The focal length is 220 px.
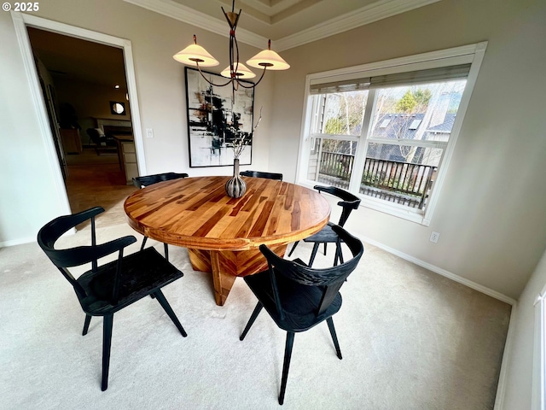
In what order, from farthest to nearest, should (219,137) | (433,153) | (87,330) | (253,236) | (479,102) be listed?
(219,137)
(433,153)
(479,102)
(87,330)
(253,236)

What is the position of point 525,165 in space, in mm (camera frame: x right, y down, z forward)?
(2002, -314, 1711)

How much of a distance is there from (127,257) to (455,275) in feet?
9.57

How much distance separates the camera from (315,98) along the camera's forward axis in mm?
3188

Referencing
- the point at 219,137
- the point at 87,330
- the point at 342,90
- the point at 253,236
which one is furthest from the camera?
the point at 219,137

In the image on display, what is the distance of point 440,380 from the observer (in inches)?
49.6

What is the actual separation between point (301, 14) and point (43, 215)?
3732mm

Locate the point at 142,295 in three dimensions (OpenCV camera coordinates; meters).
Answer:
(-0.69, 0.48, 1.15)

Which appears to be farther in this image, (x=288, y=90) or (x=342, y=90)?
(x=288, y=90)

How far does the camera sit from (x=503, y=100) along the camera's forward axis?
1735 millimetres

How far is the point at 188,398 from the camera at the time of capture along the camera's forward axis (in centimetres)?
110

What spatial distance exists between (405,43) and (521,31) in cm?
82

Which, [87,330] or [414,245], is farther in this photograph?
[414,245]

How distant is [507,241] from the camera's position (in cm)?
187

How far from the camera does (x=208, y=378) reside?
1186 mm

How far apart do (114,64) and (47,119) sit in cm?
406

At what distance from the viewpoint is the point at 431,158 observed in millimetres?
2256

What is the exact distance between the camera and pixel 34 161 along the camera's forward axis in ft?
7.33

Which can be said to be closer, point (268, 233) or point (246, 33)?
point (268, 233)

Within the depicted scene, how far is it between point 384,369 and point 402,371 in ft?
0.35

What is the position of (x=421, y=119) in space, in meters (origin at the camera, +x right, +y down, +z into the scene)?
(1.56, -0.90, 2.27)

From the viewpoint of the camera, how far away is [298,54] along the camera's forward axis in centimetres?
313

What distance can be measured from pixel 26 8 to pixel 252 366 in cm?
344
